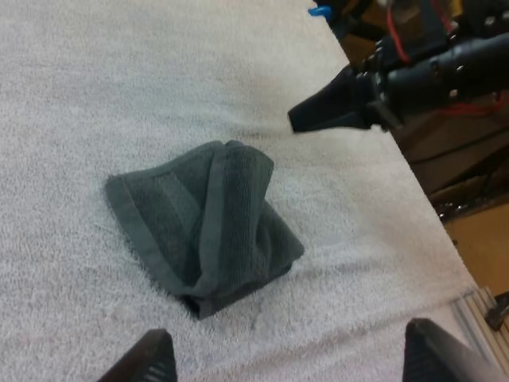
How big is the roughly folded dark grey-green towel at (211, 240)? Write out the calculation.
Real size ≈ 12.1 cm
Edge pixels: (181, 155), (233, 301)
Apparent size = √((233 − 181)² + (301 − 155)²) = 155 px
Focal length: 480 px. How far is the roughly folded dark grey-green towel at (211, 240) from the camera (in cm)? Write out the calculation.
Distance = focal length × real size ÷ apparent size = 480 × 12.1 ÷ 155 = 37.5 cm
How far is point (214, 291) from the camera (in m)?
0.33
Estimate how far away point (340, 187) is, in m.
0.50
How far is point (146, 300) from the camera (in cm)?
32.1
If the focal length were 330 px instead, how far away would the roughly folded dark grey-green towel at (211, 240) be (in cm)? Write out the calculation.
Distance = focal length × real size ÷ apparent size = 330 × 12.1 ÷ 155 = 25.8 cm
